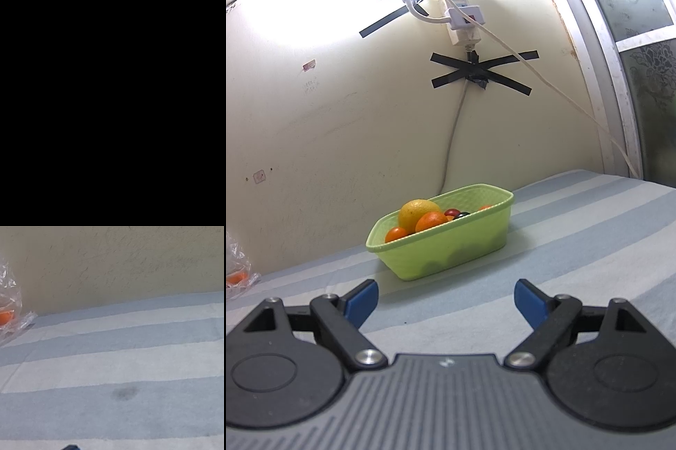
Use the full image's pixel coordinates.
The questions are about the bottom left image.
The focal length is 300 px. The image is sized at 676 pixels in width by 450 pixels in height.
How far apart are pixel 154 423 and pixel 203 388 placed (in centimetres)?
4.8

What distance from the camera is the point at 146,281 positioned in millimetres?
454

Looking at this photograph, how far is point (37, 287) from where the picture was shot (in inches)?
19.28

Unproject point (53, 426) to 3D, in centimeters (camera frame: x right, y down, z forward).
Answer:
(-4.5, 6.4, 21.4)

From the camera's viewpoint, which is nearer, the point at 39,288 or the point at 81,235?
the point at 81,235

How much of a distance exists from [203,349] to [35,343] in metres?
0.22

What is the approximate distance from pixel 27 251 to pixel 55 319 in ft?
0.41

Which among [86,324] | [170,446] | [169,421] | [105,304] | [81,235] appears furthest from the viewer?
[105,304]

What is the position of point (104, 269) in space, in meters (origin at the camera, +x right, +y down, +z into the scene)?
(-0.015, -0.106, 0.459)

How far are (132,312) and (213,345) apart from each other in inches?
6.39

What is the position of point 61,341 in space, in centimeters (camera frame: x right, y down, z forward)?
(-6.2, 0.3, 36.6)

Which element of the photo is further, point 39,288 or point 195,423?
point 39,288

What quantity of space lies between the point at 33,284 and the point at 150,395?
342 millimetres

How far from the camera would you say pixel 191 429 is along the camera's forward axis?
0.570ft

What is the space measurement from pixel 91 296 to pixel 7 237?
0.18 m

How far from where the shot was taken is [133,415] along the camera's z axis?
0.663 feet

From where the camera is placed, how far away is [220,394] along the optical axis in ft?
0.64

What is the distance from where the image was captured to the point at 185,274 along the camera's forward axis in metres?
0.44

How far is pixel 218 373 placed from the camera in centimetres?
21.9

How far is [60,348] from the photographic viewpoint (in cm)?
34.6

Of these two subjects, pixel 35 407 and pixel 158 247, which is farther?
pixel 158 247

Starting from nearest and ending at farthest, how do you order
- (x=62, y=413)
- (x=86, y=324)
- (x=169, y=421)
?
(x=169, y=421) → (x=62, y=413) → (x=86, y=324)

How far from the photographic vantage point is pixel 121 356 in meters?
0.28
